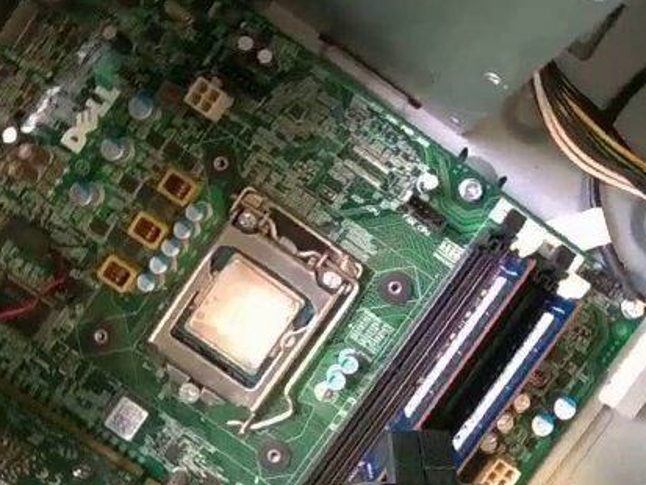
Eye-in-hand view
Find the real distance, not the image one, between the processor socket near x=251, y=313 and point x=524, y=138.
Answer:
0.117 metres
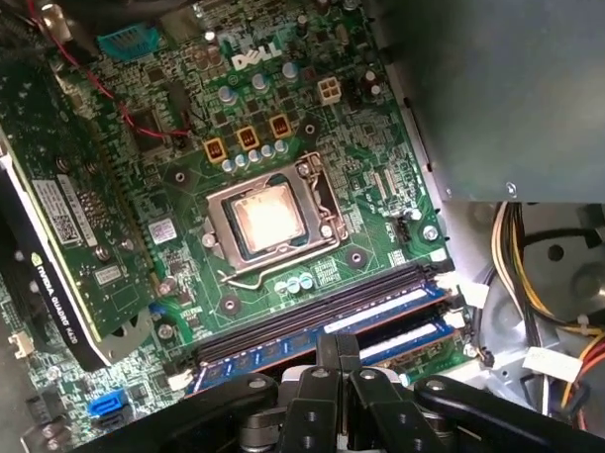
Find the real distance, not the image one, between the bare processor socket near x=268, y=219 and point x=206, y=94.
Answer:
0.075 metres
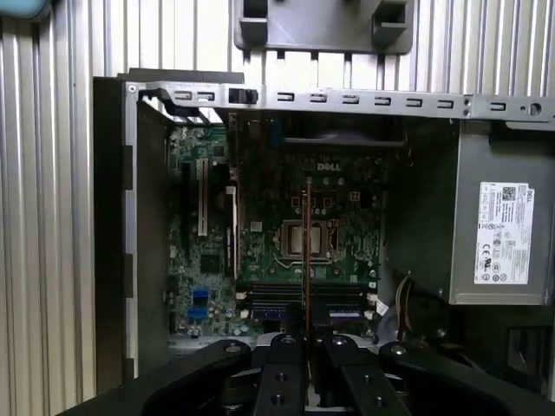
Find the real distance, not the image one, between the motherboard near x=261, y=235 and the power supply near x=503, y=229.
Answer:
0.237 metres
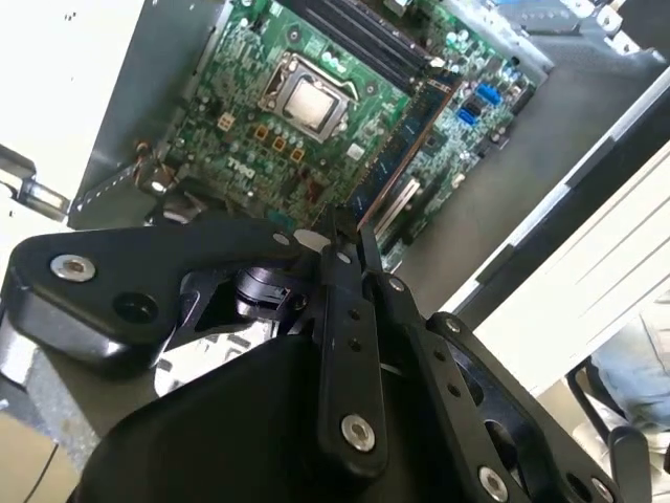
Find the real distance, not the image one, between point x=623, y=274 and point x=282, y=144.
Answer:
0.403 metres
